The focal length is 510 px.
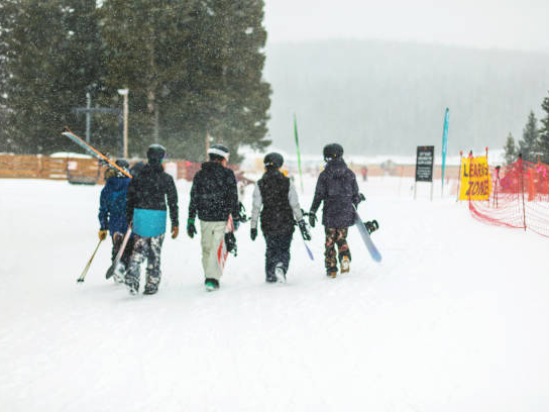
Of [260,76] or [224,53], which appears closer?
[224,53]

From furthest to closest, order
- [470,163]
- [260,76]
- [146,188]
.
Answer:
1. [260,76]
2. [470,163]
3. [146,188]

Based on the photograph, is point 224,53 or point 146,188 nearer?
point 146,188

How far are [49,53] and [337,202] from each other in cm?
4030

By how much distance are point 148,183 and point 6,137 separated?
171 ft

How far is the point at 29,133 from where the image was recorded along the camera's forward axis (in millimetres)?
41533

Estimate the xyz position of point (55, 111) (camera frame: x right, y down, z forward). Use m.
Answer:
(-17.50, -7.52, 40.59)

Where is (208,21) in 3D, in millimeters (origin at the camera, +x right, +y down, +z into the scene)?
(-4959, -13821, 38042)

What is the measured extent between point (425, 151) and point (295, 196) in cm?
1583

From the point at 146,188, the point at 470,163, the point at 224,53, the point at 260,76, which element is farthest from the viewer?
the point at 260,76

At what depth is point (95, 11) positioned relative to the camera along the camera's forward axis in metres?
37.8

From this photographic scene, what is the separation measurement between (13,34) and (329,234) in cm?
4506

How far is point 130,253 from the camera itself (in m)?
6.27

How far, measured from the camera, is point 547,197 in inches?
819

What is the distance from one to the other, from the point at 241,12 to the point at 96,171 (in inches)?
741

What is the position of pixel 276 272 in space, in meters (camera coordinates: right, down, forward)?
(0.02, 0.84, 6.43)

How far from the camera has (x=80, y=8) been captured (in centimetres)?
4176

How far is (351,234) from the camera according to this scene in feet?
37.7

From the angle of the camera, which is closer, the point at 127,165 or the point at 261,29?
the point at 127,165

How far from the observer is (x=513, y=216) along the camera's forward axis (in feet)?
43.6

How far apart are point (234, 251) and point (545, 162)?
126 ft

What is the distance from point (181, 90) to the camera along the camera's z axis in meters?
37.5

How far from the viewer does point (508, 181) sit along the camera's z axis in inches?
830
